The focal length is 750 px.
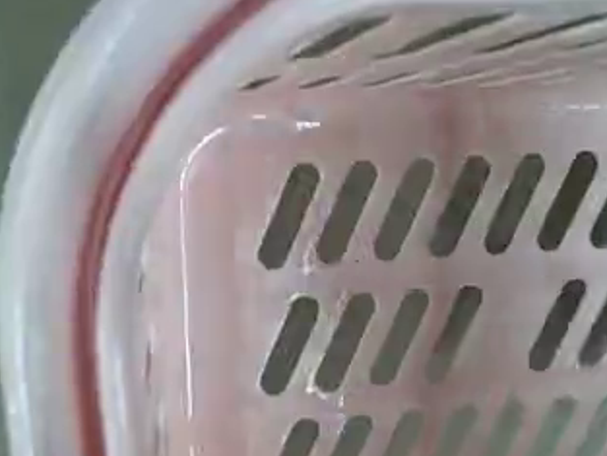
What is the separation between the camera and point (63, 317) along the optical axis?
0.078m

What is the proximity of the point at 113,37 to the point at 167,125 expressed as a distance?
0.033 feet

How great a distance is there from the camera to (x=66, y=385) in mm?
80

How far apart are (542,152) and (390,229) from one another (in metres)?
0.051

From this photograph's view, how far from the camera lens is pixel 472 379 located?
0.260m

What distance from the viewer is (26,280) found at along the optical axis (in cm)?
7.8

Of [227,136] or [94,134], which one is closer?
[94,134]

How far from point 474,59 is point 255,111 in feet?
0.212

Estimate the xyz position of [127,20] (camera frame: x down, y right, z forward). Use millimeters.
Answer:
(-21, -18, 76)

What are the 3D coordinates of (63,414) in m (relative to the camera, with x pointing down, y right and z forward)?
(0.021, -0.027, 0.080)

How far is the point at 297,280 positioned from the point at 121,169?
17.5 cm

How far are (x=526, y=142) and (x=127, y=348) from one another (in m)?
0.187

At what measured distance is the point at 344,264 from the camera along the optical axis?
250 millimetres

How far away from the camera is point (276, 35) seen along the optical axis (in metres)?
0.079

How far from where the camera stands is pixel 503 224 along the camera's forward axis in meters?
0.250

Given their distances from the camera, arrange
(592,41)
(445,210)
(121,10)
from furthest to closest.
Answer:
(445,210) > (592,41) > (121,10)

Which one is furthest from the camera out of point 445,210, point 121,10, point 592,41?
point 445,210

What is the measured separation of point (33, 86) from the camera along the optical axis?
33.4 cm

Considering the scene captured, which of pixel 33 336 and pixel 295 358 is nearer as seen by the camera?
pixel 33 336

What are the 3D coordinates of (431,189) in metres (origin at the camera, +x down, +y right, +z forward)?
(-0.012, 0.040, 0.247)

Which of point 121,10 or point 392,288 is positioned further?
point 392,288

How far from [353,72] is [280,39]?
0.497 feet

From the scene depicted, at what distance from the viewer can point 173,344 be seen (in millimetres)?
250
